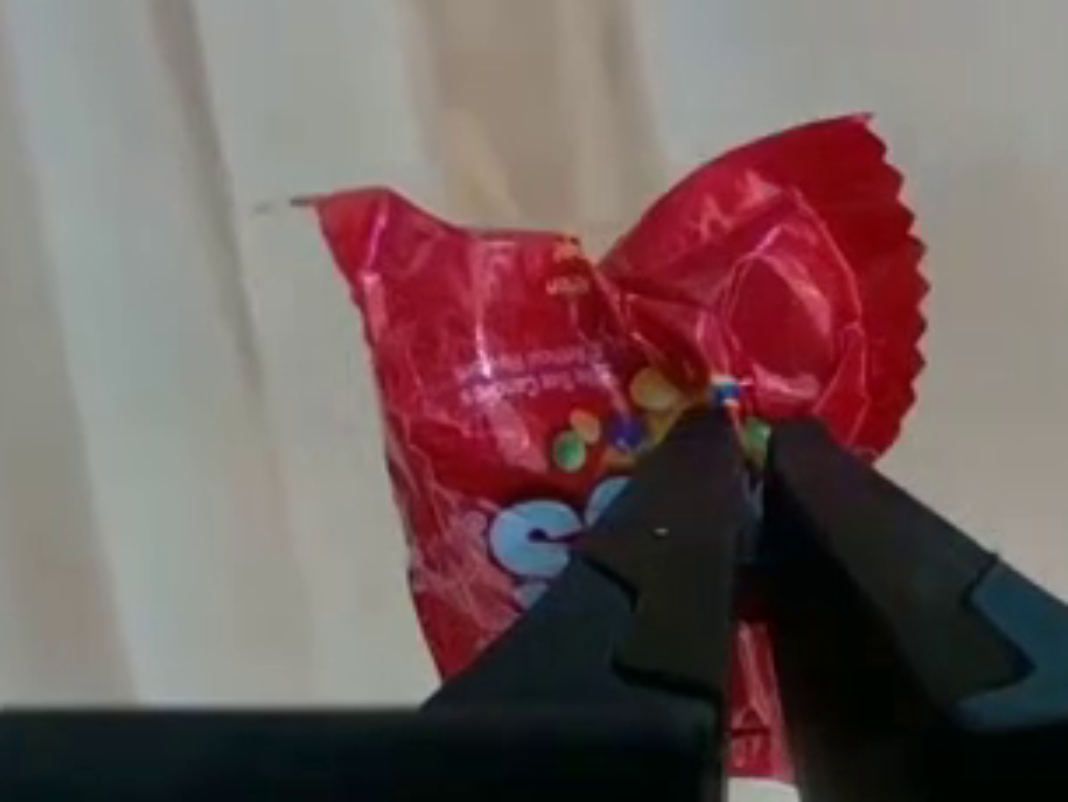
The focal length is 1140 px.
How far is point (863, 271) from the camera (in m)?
0.116
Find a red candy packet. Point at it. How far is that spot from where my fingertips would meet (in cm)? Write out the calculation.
Where the fingertips would meet: at (775, 478), depth ≈ 10.9 cm
Red candy packet: at (548, 348), depth ≈ 11.0 cm
Ahead = object depth - fingertip depth = 11.0 - 10.9 = 0.1 cm
Right of the fingertips ≈ -2.2 cm
Down from the fingertips ≈ -1.2 cm
Distance = √(ahead² + right² + down²) = √(0.1² + (-2.2)² + (-1.2)²) = 2.5 cm
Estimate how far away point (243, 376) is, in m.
0.221
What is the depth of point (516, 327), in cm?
11.0
